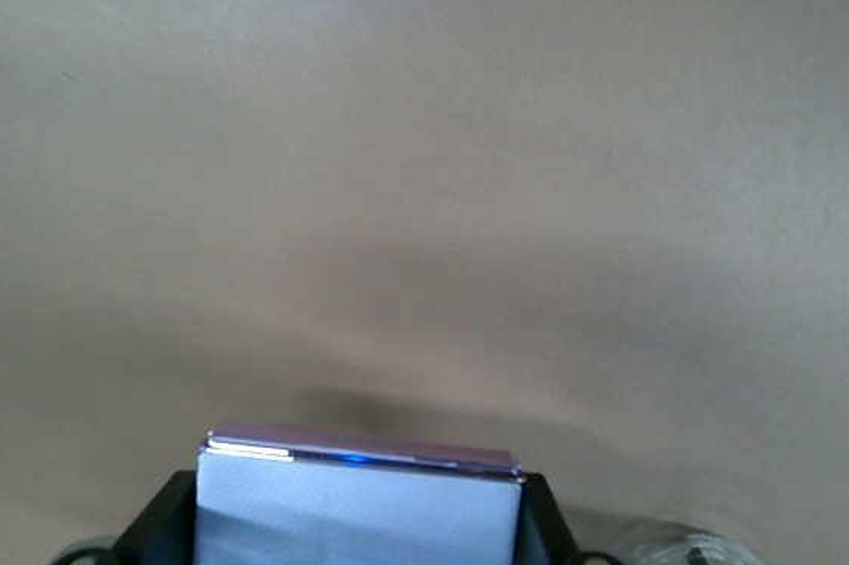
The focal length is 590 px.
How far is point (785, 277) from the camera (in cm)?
18.9
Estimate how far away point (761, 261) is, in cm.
18.8
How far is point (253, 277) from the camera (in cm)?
19.0
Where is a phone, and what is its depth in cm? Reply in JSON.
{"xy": [343, 539], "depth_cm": 13.3}
